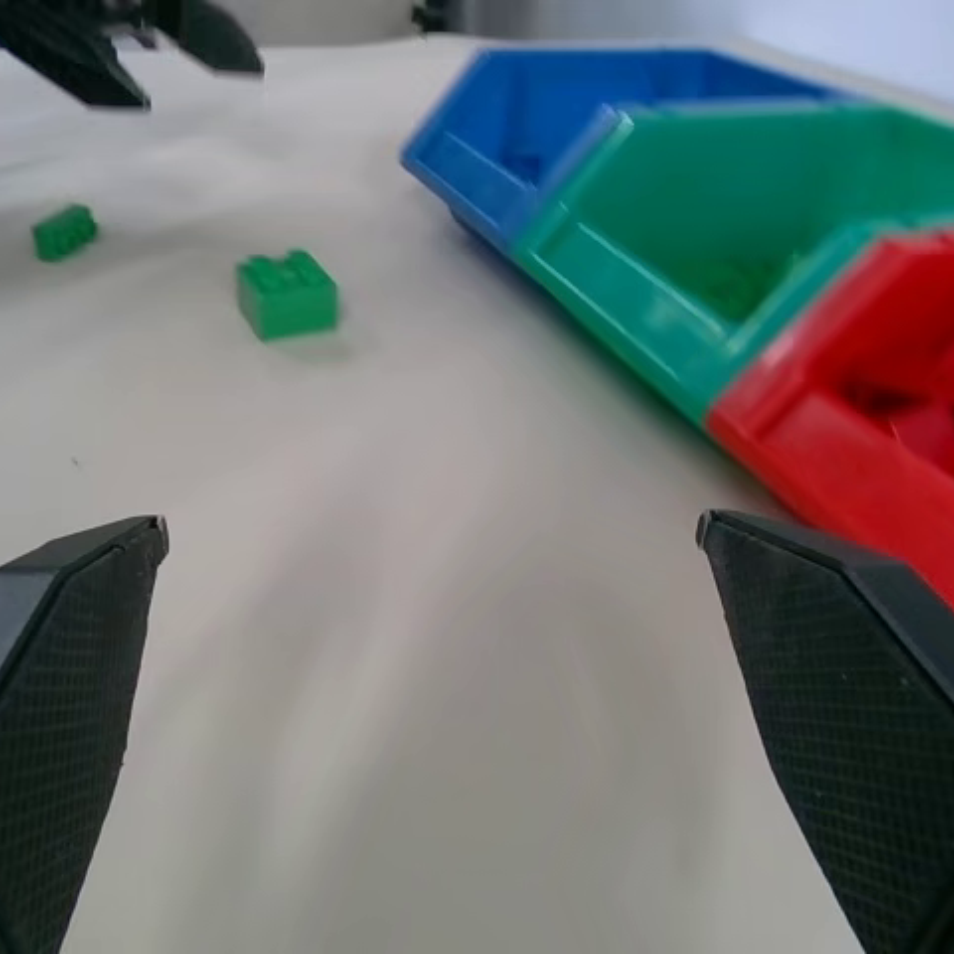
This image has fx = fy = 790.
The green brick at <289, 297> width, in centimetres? about 4 cm
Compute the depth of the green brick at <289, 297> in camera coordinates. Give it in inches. about 11 in
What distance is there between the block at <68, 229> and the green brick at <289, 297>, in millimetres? about 121 mm
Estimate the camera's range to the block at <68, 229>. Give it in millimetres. about 341 mm
